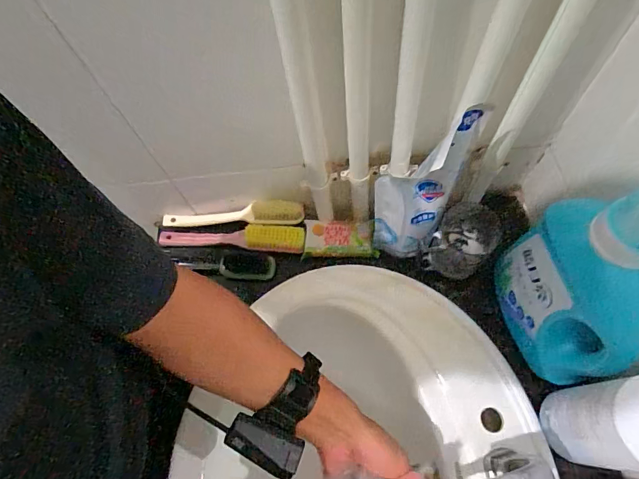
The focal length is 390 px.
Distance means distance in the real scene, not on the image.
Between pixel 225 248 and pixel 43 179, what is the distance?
0.325 meters

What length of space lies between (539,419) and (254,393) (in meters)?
0.347

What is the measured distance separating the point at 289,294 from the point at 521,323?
1.028 feet

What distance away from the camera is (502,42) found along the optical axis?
1.183ft

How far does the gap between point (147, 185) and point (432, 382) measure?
1.528 feet

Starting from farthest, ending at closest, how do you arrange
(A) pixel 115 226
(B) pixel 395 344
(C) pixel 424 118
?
(B) pixel 395 344, (C) pixel 424 118, (A) pixel 115 226

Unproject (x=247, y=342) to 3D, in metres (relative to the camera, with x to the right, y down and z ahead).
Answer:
(-0.067, 0.097, 0.368)

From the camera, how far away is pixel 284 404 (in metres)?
0.376

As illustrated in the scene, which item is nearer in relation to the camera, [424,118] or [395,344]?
[424,118]

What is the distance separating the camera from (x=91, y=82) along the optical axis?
399mm

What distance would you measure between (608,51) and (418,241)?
28.9 centimetres

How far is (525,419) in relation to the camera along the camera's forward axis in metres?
0.456

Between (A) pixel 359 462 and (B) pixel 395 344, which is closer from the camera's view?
(A) pixel 359 462

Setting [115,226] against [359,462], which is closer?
[115,226]

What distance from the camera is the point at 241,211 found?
2.017ft

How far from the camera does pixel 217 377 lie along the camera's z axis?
363 millimetres

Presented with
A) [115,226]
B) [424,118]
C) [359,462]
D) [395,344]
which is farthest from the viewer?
[395,344]

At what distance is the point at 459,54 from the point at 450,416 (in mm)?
422

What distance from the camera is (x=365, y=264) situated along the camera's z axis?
57.0cm

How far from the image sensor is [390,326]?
53.4cm

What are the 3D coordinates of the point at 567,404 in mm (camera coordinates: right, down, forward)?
(273, 182, 410)

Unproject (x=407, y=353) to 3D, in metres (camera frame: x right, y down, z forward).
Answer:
(0.120, 0.155, 0.520)

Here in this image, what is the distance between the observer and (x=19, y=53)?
14.05 inches
